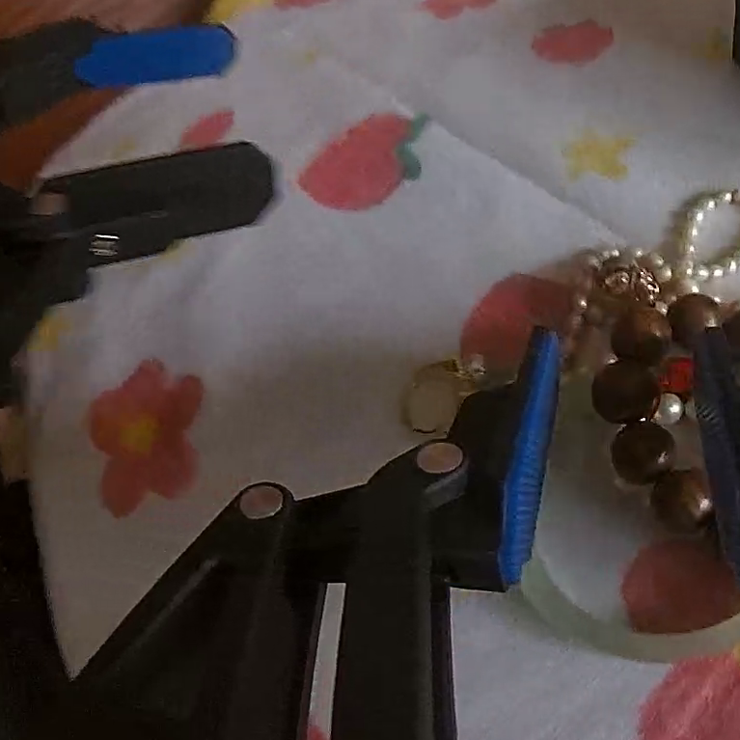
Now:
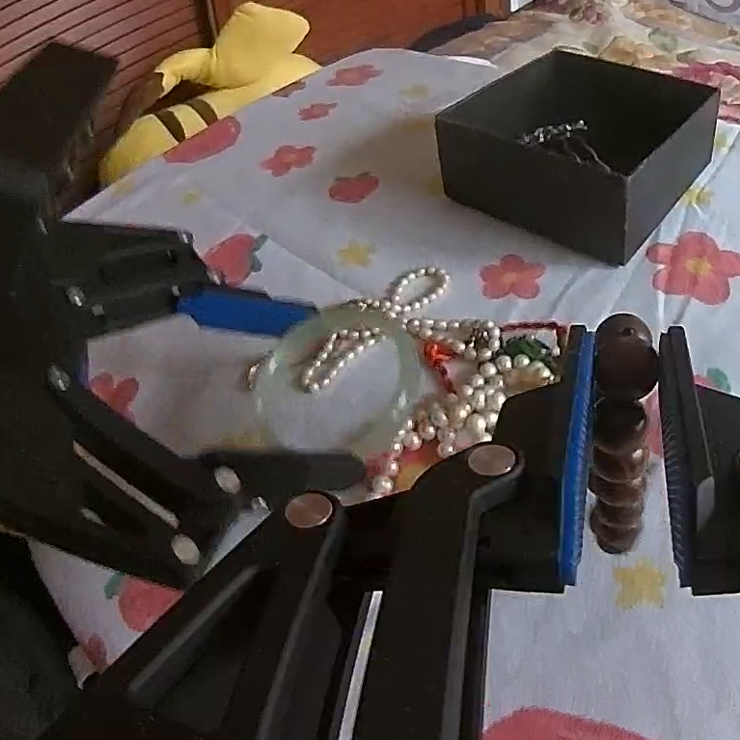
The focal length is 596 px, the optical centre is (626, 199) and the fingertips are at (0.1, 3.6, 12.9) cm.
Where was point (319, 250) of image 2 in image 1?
[528, 143]
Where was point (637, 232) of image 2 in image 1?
out of view
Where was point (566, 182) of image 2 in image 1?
out of view
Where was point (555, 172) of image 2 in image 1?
out of view
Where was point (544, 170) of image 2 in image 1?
out of view
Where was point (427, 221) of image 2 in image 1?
[710, 103]
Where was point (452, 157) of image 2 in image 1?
out of view
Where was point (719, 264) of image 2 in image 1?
out of view
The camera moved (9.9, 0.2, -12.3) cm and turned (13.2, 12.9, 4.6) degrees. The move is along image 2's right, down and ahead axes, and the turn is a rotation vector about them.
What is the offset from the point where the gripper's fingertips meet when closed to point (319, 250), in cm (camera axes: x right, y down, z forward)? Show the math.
Match in image 1: (528, 143)
Lens distortion: too large to triangulate
Estimated depth ≈ 31.1 cm
Right of the camera ≈ -17.7 cm
Down from the camera ≈ 3.0 cm
From the fingertips = (right, down, depth) − fingertips = (-17.7, 3.0, 31.1) − (0.1, 3.6, 12.9) = (-17.8, -0.6, 18.2) cm
Between the fingers? no
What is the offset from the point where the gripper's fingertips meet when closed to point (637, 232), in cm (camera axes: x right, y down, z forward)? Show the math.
Match in image 1: out of view, so can't triangulate
Estimated depth ≈ 31.5 cm
Right of the camera = (x − centre x) × depth / focal length = (637 − 626) × 31.5 / 596 = 0.6 cm
Down from the camera = (y − centre y) × depth / focal length = (232 − 199) × 31.5 / 596 = 1.7 cm
From the fingertips = (right, down, depth) − fingertips = (0.6, 1.7, 31.5) − (0.1, 3.6, 12.9) = (0.5, -1.9, 18.6) cm
Between the fingers? no
